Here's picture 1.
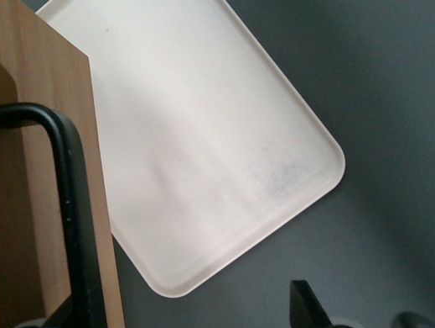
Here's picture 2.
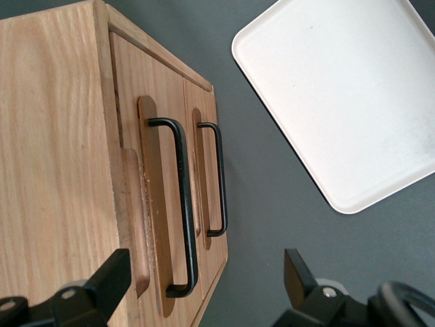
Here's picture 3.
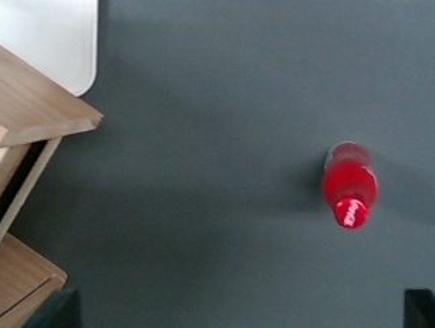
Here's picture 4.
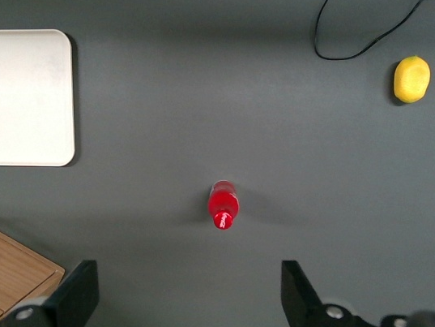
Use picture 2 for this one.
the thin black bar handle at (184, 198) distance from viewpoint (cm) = 23.9
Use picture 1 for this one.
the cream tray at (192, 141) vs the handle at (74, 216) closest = handle
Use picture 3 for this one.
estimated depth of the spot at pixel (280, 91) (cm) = 61.8
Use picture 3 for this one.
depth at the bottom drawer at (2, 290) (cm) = 63.6
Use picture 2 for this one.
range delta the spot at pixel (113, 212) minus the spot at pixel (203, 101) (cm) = -23.2
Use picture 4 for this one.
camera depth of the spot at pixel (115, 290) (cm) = 66.1
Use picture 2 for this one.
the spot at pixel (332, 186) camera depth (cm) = 46.5
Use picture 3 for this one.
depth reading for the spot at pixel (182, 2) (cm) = 61.9
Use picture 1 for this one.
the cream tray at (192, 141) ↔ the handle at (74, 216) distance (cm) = 27.2
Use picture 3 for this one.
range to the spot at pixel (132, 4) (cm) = 63.2
